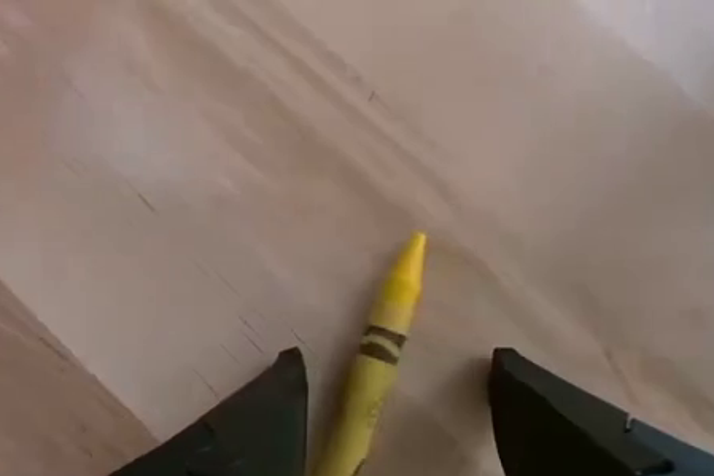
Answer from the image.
Lining my fingers up with the yellow crayon takes a sideways move of 0.7 cm to the left.
From the look of it, the yellow crayon is 10.3 cm from the camera.
